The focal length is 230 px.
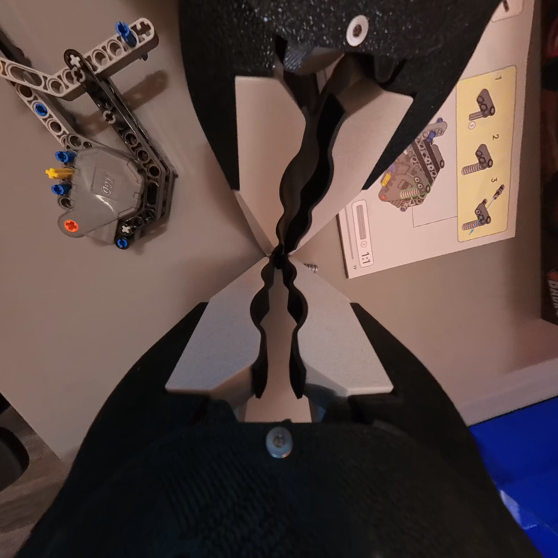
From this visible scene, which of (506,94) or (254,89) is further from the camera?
(506,94)

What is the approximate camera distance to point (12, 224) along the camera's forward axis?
0.149 meters

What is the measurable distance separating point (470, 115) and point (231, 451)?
0.217 metres

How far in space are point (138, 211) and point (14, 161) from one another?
3.44 inches

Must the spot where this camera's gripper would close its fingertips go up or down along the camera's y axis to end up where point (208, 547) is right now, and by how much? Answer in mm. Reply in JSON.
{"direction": "down", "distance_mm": 57}

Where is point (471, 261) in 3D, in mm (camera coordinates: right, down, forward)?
(147, -13, 178)

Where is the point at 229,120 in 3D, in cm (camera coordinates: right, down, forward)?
(-1.7, -5.4, 7.9)

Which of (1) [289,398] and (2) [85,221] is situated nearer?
(2) [85,221]

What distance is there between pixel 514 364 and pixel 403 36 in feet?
0.884

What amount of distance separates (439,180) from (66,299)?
27.3 centimetres

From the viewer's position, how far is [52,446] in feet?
0.656

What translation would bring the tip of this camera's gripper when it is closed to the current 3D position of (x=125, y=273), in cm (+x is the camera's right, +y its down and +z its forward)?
(-10.7, 1.0, 1.1)

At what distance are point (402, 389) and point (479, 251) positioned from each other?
0.171 m

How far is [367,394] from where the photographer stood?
0.063 metres

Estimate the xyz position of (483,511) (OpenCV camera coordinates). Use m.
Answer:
(0.038, 0.043, 0.043)

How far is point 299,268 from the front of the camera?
0.116 metres

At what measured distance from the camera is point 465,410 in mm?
221

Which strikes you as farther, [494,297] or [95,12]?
[494,297]

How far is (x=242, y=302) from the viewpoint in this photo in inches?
3.72

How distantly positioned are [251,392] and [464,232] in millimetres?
187

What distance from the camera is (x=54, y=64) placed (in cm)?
12.8

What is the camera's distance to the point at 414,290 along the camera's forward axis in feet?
0.598

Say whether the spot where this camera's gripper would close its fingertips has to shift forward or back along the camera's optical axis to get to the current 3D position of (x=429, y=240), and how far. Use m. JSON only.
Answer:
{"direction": "forward", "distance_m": 0.019}

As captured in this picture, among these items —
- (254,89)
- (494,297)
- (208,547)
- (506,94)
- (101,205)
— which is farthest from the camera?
(494,297)

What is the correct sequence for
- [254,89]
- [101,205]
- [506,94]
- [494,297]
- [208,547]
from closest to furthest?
[208,547]
[254,89]
[101,205]
[506,94]
[494,297]

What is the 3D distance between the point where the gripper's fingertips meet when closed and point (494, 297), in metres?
0.180

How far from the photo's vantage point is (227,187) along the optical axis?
0.500 ft
